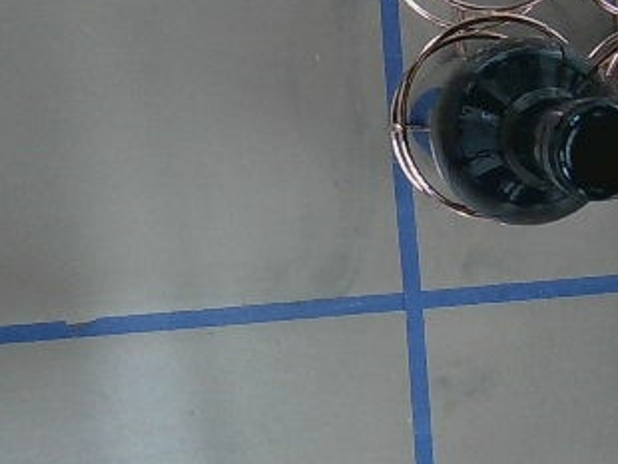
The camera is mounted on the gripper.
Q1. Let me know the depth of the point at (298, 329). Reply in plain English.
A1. Estimated at 510 mm.

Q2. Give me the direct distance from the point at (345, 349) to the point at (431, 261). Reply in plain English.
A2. About 68 mm.

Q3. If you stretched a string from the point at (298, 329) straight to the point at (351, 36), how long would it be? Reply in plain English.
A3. 163 mm or so.

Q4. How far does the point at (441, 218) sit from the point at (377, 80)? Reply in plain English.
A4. 83 mm or so.

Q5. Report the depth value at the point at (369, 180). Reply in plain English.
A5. It's roughly 502 mm from the lens.

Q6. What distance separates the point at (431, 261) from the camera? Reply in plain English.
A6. The depth is 504 mm.

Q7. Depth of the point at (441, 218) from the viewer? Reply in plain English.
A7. Close to 502 mm.

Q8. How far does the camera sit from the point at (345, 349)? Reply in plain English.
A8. Roughly 510 mm.

